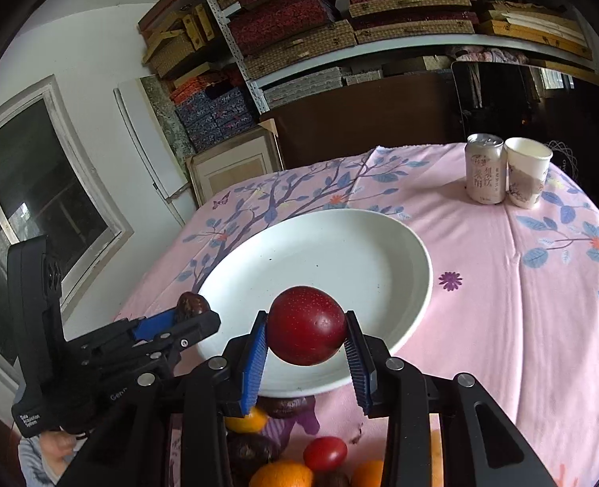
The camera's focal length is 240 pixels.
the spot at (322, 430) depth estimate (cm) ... 15
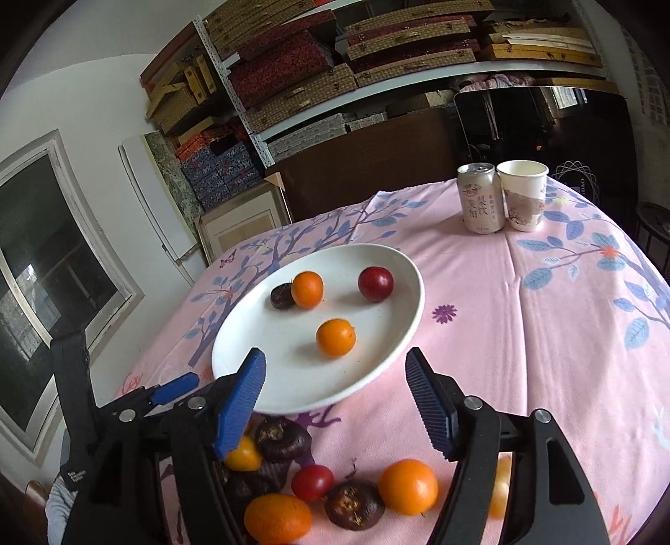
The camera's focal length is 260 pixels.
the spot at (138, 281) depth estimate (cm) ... 107
